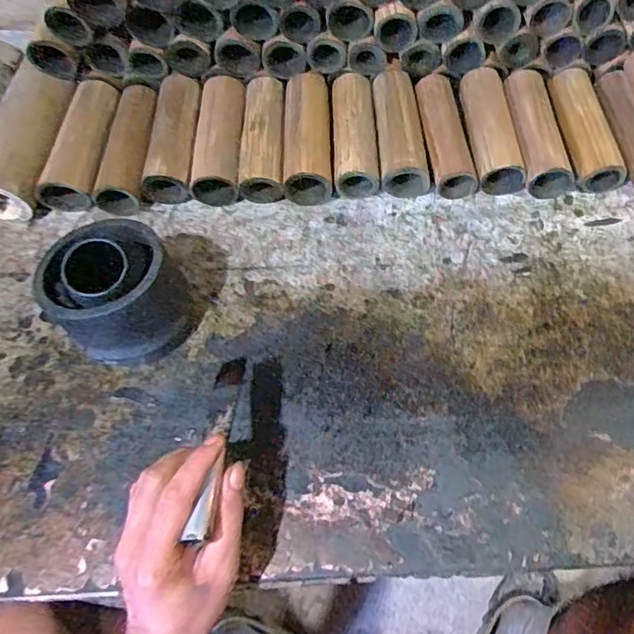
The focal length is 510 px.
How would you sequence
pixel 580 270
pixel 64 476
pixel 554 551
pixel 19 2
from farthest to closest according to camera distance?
pixel 19 2, pixel 580 270, pixel 64 476, pixel 554 551

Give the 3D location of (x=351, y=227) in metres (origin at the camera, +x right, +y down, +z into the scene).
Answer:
(0.042, -0.106, 0.579)

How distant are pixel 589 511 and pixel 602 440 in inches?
2.44

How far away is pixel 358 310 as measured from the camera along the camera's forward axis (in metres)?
0.531

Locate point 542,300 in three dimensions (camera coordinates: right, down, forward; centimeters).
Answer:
(24.1, -1.8, 51.3)

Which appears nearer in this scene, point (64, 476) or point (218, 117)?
point (64, 476)

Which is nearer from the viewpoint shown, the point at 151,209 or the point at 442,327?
the point at 442,327

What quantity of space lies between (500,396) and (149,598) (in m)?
0.310

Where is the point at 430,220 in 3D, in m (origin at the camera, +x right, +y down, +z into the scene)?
(0.135, -0.115, 0.575)

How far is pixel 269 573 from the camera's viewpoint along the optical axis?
0.434m

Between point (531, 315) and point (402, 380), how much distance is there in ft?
0.498

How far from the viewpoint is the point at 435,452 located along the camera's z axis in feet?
1.508

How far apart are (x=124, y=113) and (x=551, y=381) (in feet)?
1.883

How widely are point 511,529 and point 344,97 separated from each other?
50.9cm

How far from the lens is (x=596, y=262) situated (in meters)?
0.526

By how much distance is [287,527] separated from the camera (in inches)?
17.57

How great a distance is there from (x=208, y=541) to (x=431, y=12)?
1.913 feet

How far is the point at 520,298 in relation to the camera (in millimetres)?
516

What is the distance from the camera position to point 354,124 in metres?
0.594

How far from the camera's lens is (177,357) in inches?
20.56

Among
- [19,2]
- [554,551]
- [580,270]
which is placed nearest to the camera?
[554,551]

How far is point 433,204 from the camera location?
58.6 cm

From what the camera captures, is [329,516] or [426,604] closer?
[329,516]
